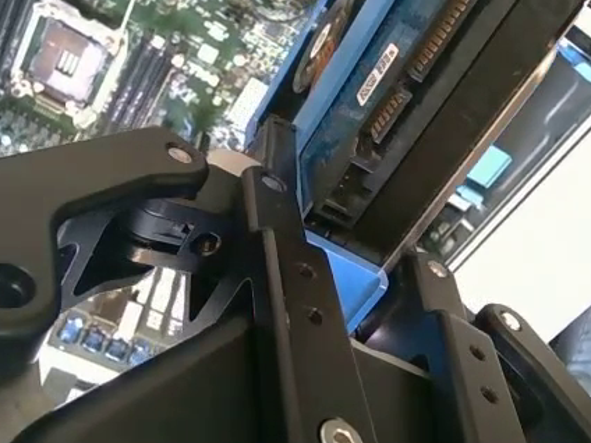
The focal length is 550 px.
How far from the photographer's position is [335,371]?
76mm

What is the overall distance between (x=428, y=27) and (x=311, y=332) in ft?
0.231

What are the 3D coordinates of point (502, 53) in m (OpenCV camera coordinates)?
(0.042, -0.034, 0.109)

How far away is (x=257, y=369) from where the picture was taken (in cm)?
7.9

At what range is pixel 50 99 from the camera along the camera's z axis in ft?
1.565

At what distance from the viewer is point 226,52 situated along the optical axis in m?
0.456

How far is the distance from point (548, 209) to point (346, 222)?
0.509m

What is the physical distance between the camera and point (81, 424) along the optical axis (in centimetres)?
6.3

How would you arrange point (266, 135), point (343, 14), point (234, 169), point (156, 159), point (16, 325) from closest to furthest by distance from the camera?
1. point (16, 325)
2. point (156, 159)
3. point (234, 169)
4. point (266, 135)
5. point (343, 14)

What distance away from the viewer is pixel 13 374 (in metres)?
0.067

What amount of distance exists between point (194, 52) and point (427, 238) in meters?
0.243

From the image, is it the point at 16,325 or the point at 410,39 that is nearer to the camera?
the point at 16,325

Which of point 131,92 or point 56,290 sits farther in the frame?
point 131,92

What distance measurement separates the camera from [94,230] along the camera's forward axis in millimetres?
93

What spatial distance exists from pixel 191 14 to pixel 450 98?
0.373 meters

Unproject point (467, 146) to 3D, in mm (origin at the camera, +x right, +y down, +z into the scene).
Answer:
(37, -16, 118)

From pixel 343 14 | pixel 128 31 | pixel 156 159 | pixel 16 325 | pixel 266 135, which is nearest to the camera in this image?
pixel 16 325

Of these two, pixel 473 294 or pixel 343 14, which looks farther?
pixel 473 294

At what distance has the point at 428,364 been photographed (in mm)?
99

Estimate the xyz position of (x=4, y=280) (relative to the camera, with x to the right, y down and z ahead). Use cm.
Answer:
(-3.6, 0.7, 7.0)

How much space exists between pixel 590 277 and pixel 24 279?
67.1 cm

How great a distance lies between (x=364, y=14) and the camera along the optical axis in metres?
0.146
